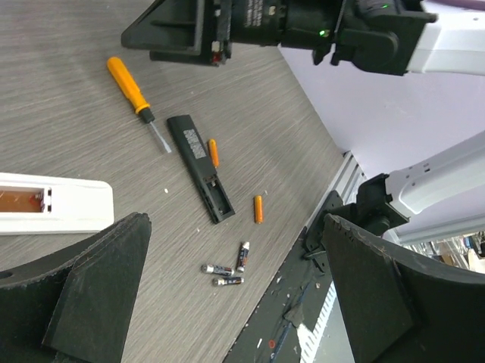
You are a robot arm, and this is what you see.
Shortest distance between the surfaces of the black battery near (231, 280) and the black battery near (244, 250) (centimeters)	0.9
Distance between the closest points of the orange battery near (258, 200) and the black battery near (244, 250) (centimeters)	4.3
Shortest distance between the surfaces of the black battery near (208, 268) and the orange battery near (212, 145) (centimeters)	13.4
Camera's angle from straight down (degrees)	50
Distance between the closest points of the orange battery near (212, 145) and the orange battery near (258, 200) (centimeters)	7.9
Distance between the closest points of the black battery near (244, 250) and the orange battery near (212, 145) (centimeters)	11.1
